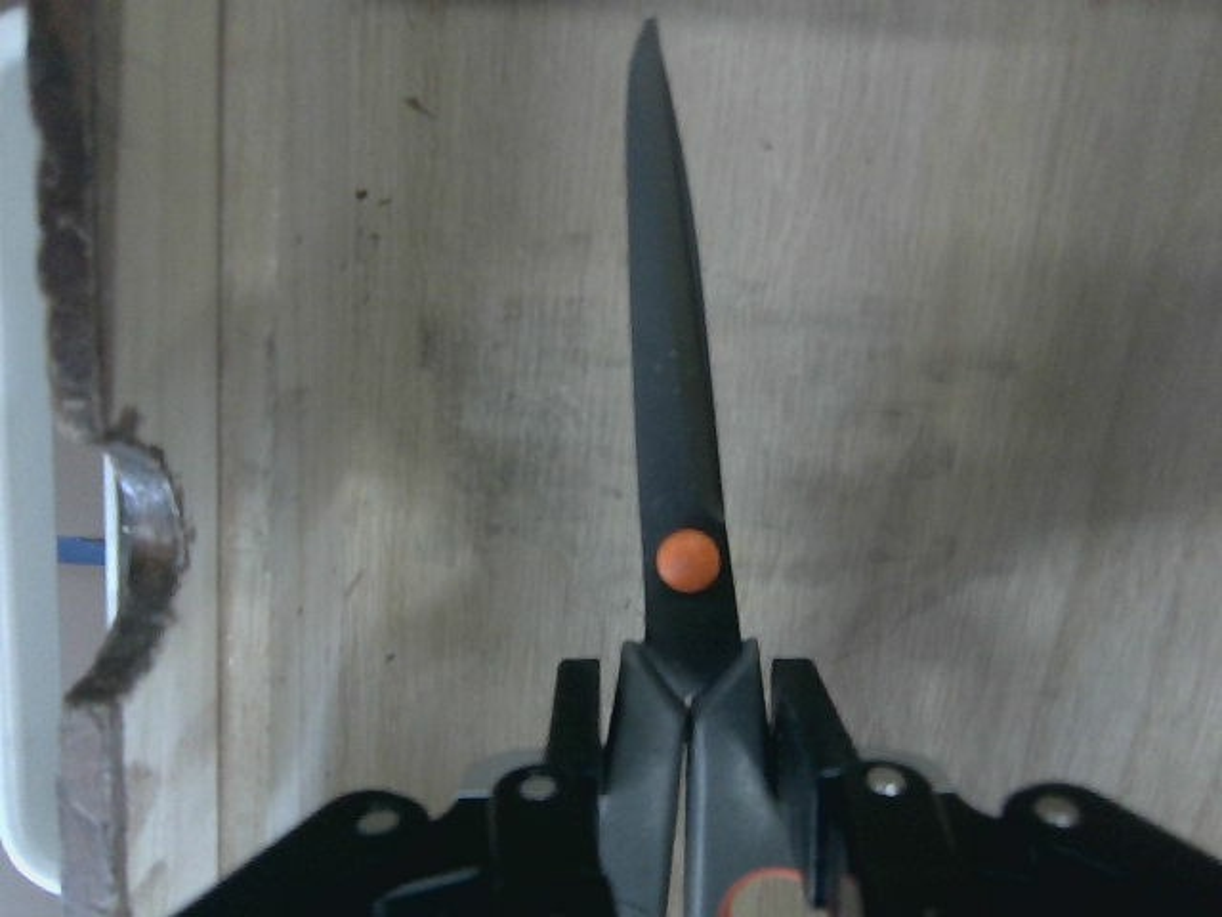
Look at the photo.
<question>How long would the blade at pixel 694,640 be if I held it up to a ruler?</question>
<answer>0.11 meters</answer>
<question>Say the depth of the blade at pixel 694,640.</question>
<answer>0.14 meters</answer>
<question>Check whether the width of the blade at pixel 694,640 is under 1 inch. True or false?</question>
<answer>true</answer>
